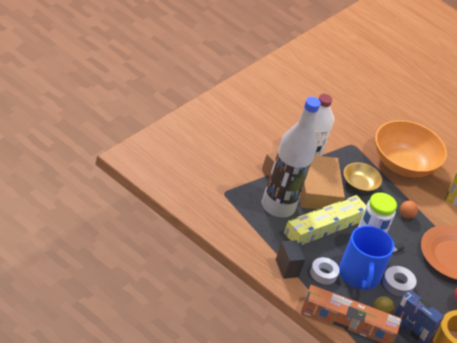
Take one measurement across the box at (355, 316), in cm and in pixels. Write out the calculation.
Real size ≈ 19.4 cm
Edge pixels: (306, 298), (397, 332)
Size in pixels = √((397 − 306)² + (332 − 298)²) = 97 px
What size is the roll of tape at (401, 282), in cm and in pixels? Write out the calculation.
Real size ≈ 6.7 cm
Edge pixels: (384, 274), (413, 288)
Size in pixels = √((413 − 384)² + (288 − 274)²) = 32 px
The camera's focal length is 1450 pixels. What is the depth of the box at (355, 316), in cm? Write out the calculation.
Distance = focal length × real size ÷ size in pixels = 1450 × 19.4 ÷ 97 = 290.0 cm
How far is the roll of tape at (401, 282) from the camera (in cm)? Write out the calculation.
Distance = focal length × real size ÷ size in pixels = 1450 × 6.7 ÷ 32 = 303.6 cm
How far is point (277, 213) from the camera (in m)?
3.121
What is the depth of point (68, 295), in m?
4.075
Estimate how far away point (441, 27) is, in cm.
377.5
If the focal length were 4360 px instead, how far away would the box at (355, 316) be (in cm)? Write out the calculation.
Distance = focal length × real size ÷ size in pixels = 4360 × 19.4 ÷ 97 = 872.0 cm
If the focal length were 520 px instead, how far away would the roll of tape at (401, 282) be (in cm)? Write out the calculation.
Distance = focal length × real size ÷ size in pixels = 520 × 6.7 ÷ 32 = 108.9 cm
